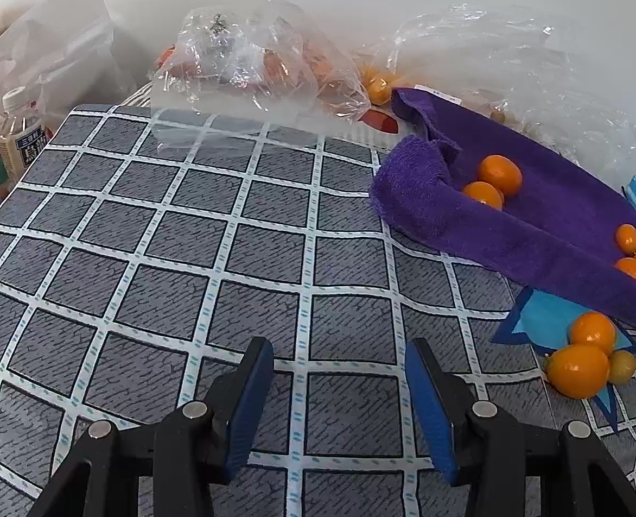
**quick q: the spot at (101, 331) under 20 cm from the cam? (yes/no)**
Yes

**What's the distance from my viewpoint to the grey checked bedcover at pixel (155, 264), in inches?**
About 5.7 in

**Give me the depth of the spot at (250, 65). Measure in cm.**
About 24.9 cm

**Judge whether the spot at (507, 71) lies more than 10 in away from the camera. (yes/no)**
Yes

